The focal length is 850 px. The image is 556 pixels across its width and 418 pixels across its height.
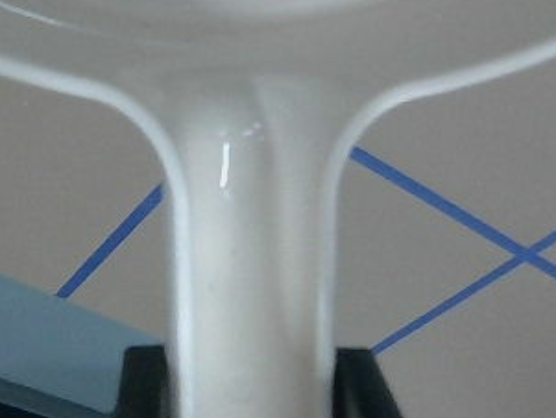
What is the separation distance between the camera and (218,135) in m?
0.150

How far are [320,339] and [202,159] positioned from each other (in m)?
0.037

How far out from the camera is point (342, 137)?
0.513 feet

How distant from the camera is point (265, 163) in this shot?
0.492 feet

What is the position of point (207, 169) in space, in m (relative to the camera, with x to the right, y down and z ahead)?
(-0.012, -0.007, 0.150)

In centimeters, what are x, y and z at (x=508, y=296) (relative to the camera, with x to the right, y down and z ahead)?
(17.7, 6.8, 68.6)

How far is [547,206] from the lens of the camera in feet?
2.015

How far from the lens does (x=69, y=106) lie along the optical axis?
0.534m

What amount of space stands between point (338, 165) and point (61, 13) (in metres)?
0.067

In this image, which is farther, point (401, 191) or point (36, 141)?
point (401, 191)

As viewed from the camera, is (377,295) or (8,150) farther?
(377,295)

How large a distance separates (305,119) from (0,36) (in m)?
0.060

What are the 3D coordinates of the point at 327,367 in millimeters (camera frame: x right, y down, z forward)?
(8, 27, 148)

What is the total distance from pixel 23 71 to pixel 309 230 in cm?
5.9

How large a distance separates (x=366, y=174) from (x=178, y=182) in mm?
443

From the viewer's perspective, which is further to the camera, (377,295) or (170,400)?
(377,295)

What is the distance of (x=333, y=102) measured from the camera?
15.7 centimetres

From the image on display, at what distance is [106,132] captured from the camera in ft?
1.812

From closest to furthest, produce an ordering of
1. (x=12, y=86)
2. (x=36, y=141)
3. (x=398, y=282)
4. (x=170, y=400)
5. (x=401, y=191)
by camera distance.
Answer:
(x=170, y=400)
(x=12, y=86)
(x=36, y=141)
(x=401, y=191)
(x=398, y=282)

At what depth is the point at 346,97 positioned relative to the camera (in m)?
0.158

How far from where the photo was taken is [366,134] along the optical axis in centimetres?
55.6

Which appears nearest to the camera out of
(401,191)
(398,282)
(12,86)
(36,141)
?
(12,86)
